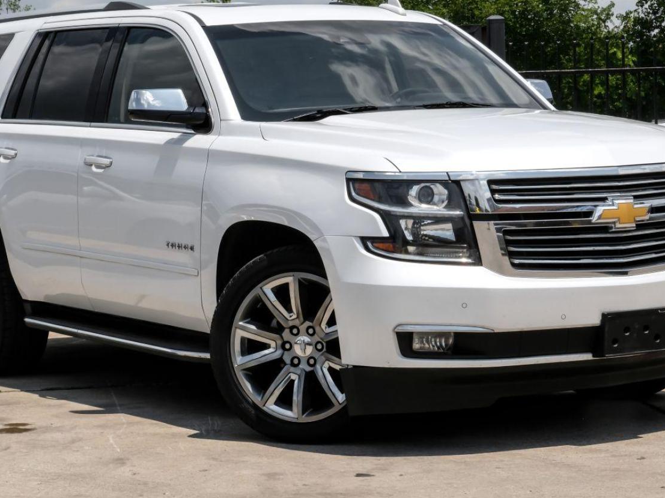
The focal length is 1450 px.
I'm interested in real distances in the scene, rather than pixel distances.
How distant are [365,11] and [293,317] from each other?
2.19 metres

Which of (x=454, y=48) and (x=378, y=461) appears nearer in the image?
(x=378, y=461)

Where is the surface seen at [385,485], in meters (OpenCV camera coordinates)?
(0.19, 0.85, 5.22)

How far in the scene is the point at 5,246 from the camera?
25.4 ft

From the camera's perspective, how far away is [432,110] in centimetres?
662

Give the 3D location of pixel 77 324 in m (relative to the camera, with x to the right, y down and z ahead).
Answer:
(-1.30, 0.38, 7.37)

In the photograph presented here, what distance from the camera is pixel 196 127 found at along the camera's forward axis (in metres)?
6.51

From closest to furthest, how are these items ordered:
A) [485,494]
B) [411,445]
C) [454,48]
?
[485,494]
[411,445]
[454,48]

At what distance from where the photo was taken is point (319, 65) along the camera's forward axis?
6.75 meters

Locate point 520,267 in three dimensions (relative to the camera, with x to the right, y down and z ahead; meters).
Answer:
(0.72, 0.07, 5.53)

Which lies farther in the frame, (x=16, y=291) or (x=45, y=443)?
(x=16, y=291)

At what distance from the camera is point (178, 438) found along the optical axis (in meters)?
6.19

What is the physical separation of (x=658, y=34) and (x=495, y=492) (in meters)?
43.5

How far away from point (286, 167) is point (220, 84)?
0.79 metres

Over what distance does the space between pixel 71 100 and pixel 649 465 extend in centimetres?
358

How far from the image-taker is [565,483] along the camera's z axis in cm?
519

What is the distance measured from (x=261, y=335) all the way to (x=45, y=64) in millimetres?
2558

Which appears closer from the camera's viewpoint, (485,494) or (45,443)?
(485,494)

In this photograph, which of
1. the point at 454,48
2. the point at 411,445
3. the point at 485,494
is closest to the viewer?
the point at 485,494

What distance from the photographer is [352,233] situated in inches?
219

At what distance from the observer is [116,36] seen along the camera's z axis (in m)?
7.28

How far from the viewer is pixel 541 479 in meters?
5.25

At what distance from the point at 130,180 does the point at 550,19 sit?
62824mm
